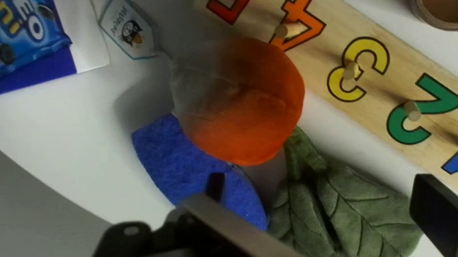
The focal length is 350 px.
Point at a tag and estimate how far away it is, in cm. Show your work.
Position in the image: (128, 28)
Edges: (105, 5), (157, 53)
Size in the image = √((157 − 105)² + (53 − 5)²) = 71 px
True size ≈ 5.1 cm
Distance from the camera = focal length × true size ÷ size in the image = 350 × 5.1 ÷ 71 = 25.1 cm
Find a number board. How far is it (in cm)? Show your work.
Position in the image: (370, 75)
Edges: (337, 109), (389, 32)
Size in the image = √((389 − 337)² + (109 − 32)²) = 93 px
True size ≈ 5.4 cm
Distance from the camera = focal length × true size ÷ size in the image = 350 × 5.4 ÷ 93 = 20.3 cm
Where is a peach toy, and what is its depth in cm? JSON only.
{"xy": [242, 104], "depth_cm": 18.2}
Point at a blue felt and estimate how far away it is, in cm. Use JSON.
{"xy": [186, 166], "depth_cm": 26.5}
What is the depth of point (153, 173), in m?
0.273
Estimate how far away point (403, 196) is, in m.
0.233
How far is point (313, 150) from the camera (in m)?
0.233
